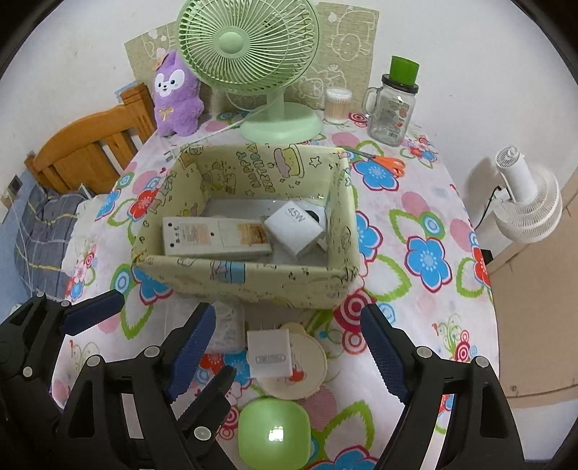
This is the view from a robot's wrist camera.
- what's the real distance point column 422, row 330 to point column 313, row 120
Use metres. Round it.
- About 0.42 m.
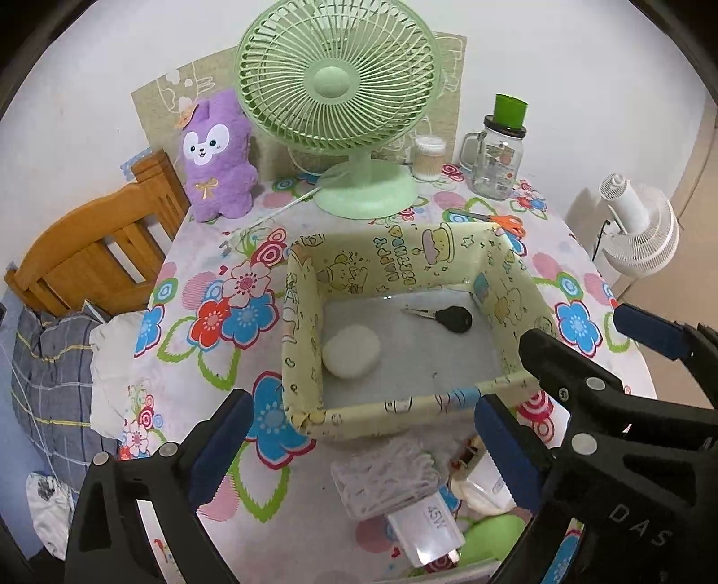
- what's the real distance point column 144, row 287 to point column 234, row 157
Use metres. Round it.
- About 0.51 m.
